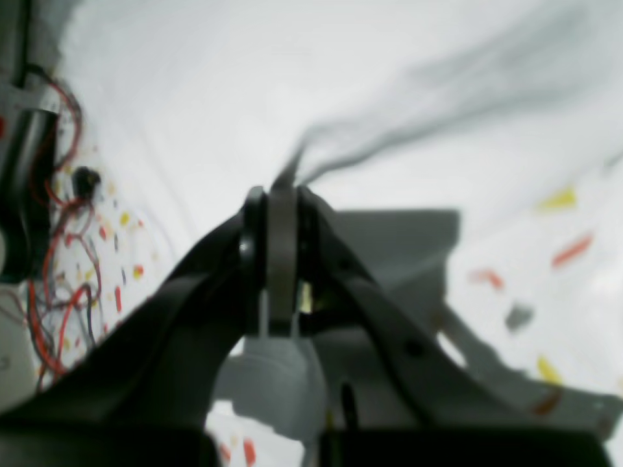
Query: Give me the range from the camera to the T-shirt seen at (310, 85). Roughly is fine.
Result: 18 cm.
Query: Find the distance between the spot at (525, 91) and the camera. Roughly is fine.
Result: 13 cm.
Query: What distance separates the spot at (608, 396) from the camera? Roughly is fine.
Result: 12 cm.
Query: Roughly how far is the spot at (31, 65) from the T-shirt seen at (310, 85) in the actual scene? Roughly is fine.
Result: 43 cm.
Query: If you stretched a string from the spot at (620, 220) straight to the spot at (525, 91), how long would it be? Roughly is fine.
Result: 5 cm.
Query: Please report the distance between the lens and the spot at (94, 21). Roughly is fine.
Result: 31 cm.
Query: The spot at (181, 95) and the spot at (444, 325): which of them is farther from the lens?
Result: The spot at (181, 95).
